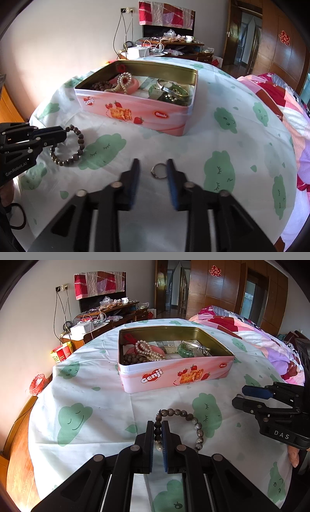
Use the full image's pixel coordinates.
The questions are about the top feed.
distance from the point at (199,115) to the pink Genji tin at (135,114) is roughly 0.10 m
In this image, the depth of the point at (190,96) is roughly 0.21 m.
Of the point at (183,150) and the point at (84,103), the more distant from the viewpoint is the point at (84,103).
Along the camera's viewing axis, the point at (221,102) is 0.21 m out.
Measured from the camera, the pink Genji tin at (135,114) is 0.15 m away.
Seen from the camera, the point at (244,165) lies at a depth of 0.12 m.
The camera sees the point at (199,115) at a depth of 0.18 m.
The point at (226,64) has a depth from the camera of 2.47 m.
